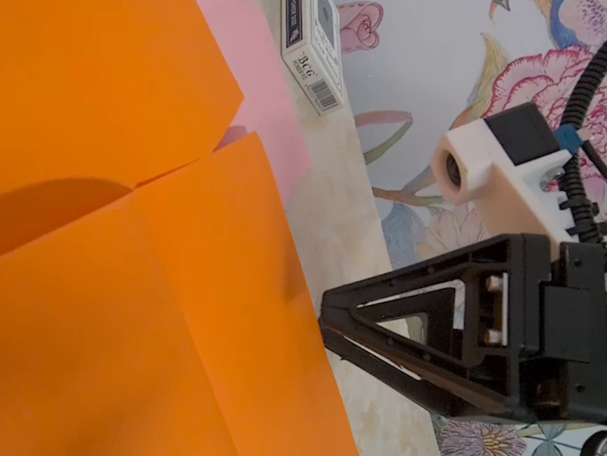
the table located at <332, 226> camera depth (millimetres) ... 350
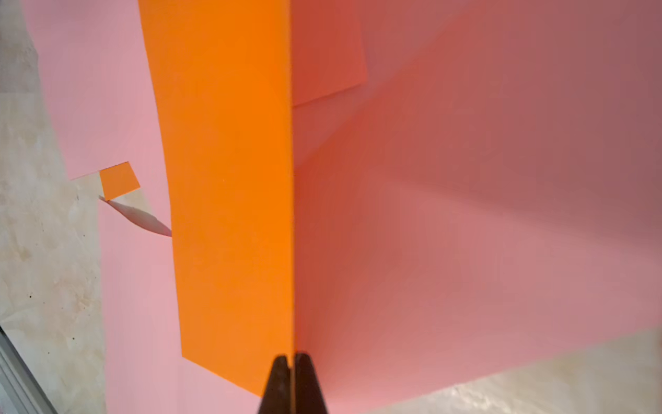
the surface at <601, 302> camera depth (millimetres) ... 115
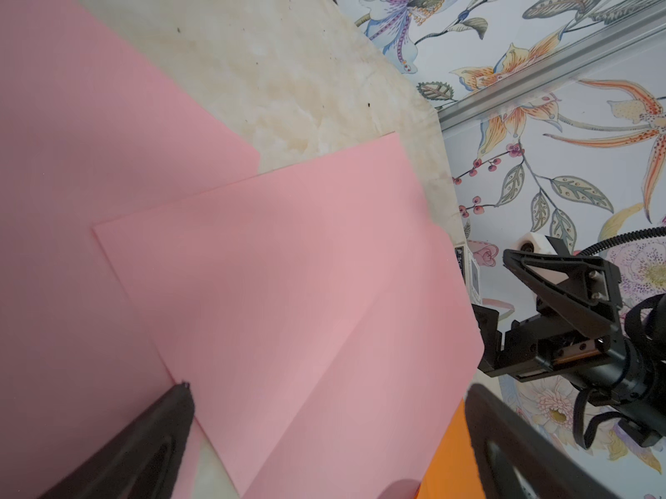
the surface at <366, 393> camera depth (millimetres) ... 176
